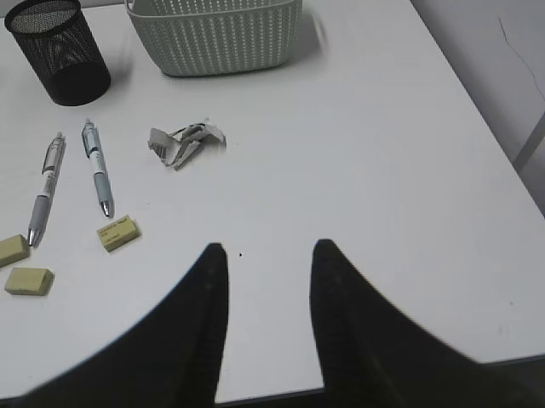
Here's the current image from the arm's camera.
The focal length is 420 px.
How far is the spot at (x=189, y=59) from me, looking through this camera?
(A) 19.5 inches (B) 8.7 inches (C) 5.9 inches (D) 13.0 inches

(A)

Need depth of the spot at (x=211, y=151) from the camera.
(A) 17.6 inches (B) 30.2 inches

(A)

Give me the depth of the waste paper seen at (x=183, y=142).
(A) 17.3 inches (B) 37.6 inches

(A)

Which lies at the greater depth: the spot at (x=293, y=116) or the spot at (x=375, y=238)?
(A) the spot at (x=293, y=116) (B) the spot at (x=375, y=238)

(A)

